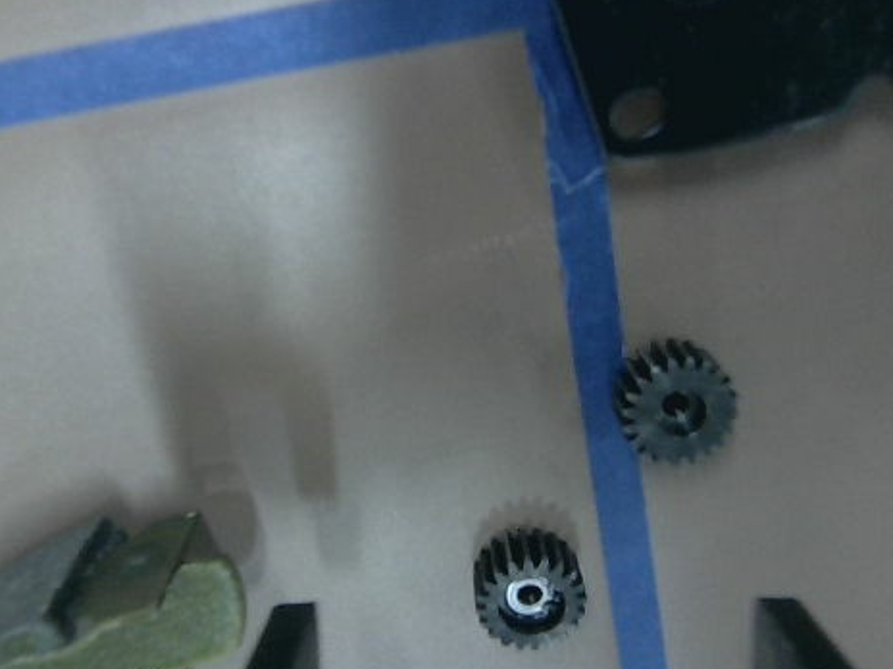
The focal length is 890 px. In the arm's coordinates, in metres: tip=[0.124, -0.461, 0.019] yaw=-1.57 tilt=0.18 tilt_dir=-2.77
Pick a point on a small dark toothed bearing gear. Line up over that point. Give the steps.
Small dark toothed bearing gear: at (528, 575)
Spot straight below the gripper: (522, 589)
Offset right in the image ≈ 0.001 m
Offset up in the image ≈ 0.003 m
Image right, in the arm's axes = (cos(yaw), sin(yaw)) = (cos(-1.57), sin(-1.57)) = (0.001, -1.000)
Image up, in the arm's axes = (-sin(yaw), cos(yaw)) = (1.000, 0.001)
Move = offset right * image right + offset up * image up = 0.001 * (0.001, -1.000) + 0.003 * (1.000, 0.001) = (0.003, -0.001) m
New position = tip + move = (0.124, -0.461) + (0.003, -0.001) = (0.127, -0.462) m
Distance to move = sqrt(0.003^2 + (-0.001)^2) = 0.003 m
Lined up before moving (within 0.02 m)? 0.003 < 0.02, so yes
